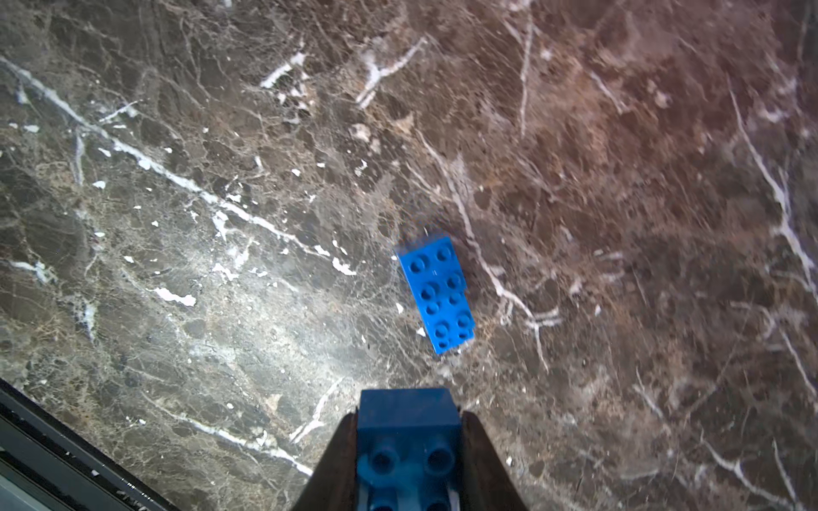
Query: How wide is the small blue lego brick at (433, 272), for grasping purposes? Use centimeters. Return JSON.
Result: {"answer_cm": 3.1}
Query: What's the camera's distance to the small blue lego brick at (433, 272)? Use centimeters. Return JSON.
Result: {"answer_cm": 16.8}
